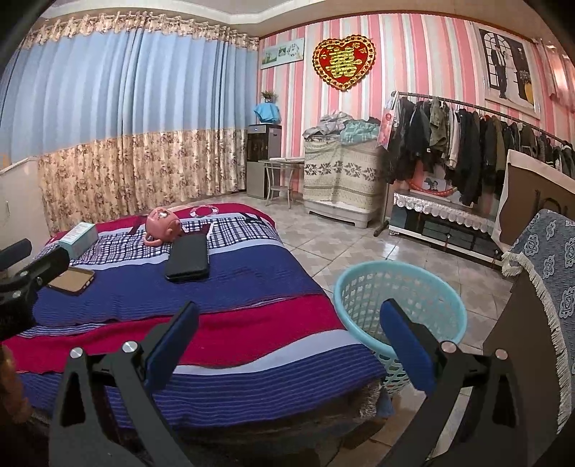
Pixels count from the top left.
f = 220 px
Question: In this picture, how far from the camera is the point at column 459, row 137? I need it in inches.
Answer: 48.3 in

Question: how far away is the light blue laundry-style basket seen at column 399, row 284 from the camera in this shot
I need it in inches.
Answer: 17.2 in

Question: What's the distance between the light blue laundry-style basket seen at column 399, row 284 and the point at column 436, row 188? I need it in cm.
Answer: 193.6 cm

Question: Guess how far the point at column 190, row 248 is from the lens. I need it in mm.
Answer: 418 mm

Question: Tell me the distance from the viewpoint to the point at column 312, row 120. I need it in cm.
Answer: 250.5 cm

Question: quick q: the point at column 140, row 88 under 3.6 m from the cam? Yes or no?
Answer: yes

